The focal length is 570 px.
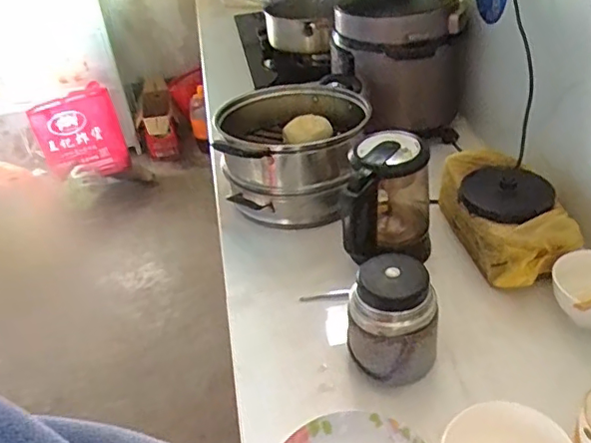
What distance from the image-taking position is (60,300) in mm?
1870

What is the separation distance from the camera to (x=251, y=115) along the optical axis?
1.135 m

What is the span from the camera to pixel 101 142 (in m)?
1.926

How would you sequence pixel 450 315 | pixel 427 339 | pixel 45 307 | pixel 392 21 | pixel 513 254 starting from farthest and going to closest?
pixel 45 307 → pixel 392 21 → pixel 450 315 → pixel 513 254 → pixel 427 339

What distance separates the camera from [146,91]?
224.2 cm

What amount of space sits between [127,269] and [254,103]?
1011 millimetres

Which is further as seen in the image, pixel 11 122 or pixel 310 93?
pixel 11 122

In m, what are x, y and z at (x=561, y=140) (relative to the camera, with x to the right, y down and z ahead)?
(0.427, -0.131, 0.899)

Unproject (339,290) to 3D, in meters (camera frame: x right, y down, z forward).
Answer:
(0.067, 0.104, 0.857)

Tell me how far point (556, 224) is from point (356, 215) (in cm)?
28.9

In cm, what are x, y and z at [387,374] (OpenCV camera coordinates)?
(11.7, 19.4, 72.0)

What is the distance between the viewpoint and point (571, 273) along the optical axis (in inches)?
31.67

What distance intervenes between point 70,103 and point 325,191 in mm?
1135

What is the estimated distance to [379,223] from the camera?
0.901 m

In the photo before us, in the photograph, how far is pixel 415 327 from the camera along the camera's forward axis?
69.6cm

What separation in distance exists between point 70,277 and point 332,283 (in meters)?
1.277

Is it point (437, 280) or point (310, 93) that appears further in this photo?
point (310, 93)

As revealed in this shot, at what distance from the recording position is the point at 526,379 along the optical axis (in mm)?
796

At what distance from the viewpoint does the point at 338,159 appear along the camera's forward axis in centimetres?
103.5

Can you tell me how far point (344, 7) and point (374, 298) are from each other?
706mm

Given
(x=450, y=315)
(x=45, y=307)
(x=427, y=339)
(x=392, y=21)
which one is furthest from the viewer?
(x=45, y=307)

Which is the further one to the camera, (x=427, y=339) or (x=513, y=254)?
(x=513, y=254)

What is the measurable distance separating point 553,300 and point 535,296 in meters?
0.026
